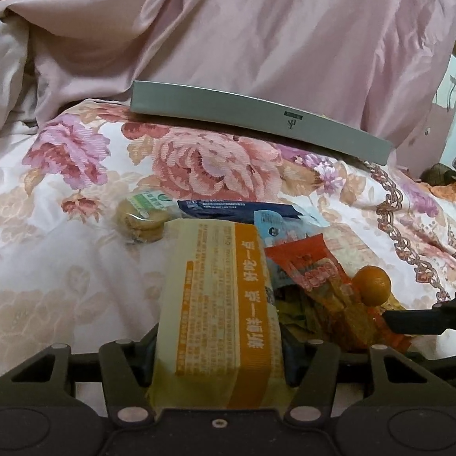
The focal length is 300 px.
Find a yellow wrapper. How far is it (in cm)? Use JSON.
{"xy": [219, 347], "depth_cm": 11.1}
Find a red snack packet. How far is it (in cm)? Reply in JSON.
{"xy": [357, 325], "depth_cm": 17.6}
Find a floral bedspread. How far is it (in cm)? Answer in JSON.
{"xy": [27, 263], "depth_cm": 17.5}
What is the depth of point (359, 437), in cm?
4.9
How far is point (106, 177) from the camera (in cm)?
28.4
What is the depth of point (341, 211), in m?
0.359
